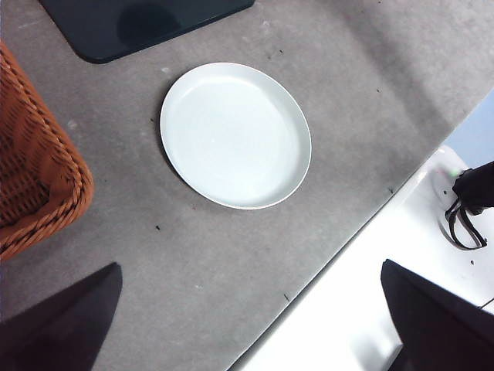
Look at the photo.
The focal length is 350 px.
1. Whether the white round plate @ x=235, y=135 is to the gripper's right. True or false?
False
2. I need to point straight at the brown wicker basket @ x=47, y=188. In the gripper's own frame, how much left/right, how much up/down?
To line the gripper up with the brown wicker basket @ x=47, y=188 in its own frame, it should move 19.0 cm to the left and 4.5 cm down.
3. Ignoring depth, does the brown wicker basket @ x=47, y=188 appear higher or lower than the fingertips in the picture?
In the picture, the brown wicker basket @ x=47, y=188 appears higher than the fingertips.
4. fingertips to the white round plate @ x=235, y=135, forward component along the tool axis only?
31.6 cm along the approach axis.
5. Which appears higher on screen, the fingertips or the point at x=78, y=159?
The point at x=78, y=159 is higher in the shot.
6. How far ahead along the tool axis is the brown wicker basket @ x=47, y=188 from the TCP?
19.7 cm ahead.
